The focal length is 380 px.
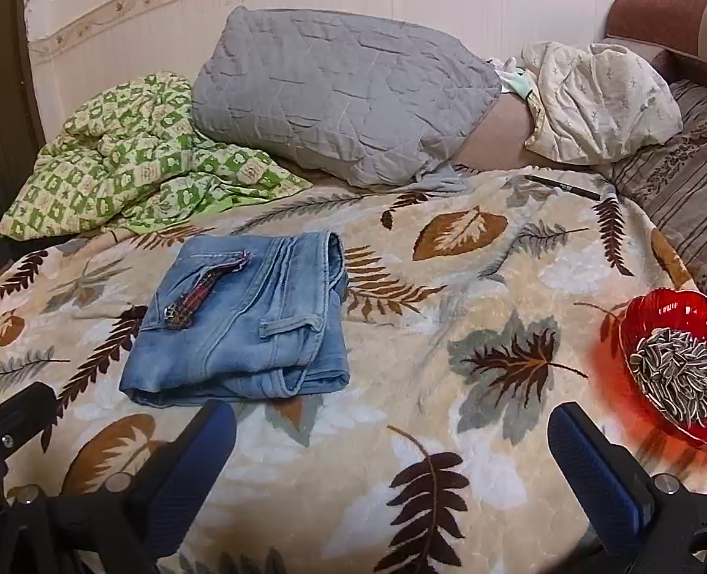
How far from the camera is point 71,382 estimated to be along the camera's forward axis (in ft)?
1.054

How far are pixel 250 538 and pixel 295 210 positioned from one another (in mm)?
495

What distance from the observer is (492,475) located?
23.4 cm

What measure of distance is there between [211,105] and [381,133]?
362mm

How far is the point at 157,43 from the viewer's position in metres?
0.845

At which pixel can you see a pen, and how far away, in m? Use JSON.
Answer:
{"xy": [563, 187], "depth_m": 0.610}

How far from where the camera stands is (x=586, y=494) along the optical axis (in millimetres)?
74

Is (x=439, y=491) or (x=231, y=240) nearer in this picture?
(x=439, y=491)

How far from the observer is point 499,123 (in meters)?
0.685

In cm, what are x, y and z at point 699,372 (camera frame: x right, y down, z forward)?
(34.7, 8.7, 25.3)

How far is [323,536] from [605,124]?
81.9 cm

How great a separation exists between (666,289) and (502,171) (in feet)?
1.578

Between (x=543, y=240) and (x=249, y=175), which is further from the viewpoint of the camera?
(x=249, y=175)

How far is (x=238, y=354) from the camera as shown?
28.2 centimetres

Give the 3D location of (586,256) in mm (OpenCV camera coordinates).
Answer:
(317, -44, 445)

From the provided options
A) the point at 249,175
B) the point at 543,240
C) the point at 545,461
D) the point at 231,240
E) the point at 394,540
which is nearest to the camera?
the point at 394,540

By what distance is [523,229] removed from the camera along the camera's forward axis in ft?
1.538

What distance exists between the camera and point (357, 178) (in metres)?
0.620
